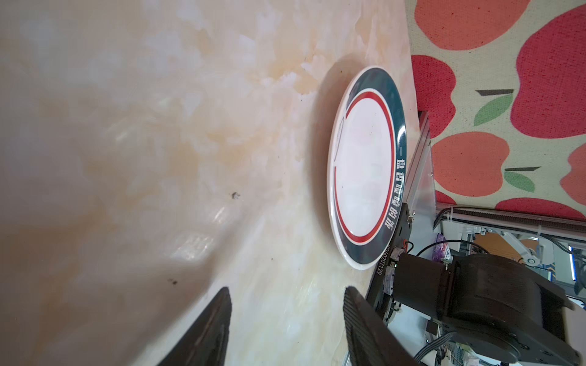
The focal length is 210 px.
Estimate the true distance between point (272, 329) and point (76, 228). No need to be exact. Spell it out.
one hundred twenty-one millimetres
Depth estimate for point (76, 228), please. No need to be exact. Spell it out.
sixty-seven millimetres
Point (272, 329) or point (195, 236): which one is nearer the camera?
point (195, 236)
